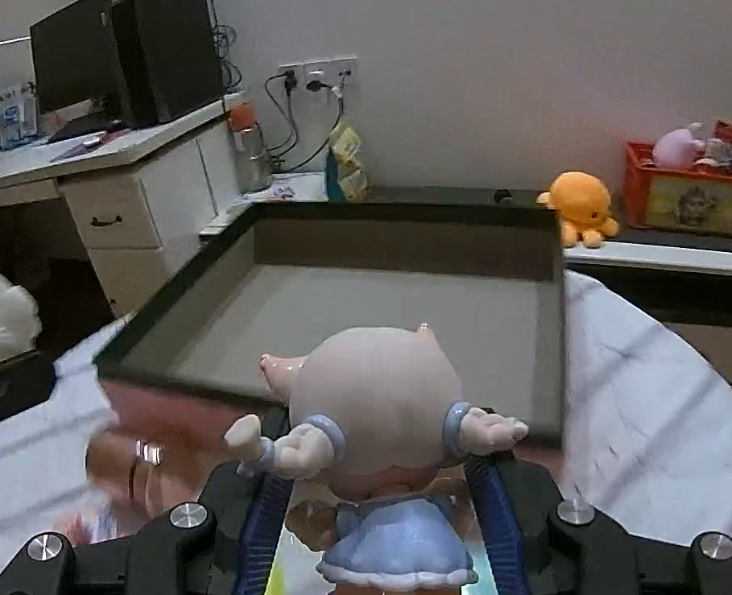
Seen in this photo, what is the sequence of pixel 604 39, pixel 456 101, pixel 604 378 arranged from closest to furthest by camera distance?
1. pixel 604 378
2. pixel 604 39
3. pixel 456 101

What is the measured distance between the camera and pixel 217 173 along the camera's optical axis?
1300 mm

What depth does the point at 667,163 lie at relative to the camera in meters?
0.984

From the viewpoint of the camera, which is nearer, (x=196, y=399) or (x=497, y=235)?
(x=196, y=399)

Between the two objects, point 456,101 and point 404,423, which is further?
point 456,101

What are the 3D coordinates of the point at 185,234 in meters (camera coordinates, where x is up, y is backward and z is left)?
(0.159, -1.200, 0.458)

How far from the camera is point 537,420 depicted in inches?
10.25

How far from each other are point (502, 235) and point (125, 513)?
0.331 m

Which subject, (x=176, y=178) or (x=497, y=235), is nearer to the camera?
(x=497, y=235)

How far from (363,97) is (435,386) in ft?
4.362

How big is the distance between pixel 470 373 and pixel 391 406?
21.6 centimetres

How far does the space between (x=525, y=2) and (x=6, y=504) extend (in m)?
1.328

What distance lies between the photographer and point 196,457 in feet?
0.897

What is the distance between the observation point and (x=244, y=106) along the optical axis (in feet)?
4.280

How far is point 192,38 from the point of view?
1.164m

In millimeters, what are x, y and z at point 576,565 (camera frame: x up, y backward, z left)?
(-43, -66, -33)

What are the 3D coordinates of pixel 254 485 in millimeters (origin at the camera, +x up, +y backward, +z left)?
(-35, -88, 21)

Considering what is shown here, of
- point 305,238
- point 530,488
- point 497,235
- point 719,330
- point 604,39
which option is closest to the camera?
point 530,488

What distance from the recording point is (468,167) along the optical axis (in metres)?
1.328

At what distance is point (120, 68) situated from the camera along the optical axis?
42.57 inches

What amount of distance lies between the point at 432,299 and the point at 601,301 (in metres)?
0.132

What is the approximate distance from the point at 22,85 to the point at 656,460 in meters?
2.366

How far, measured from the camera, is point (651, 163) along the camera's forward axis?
40.21 inches
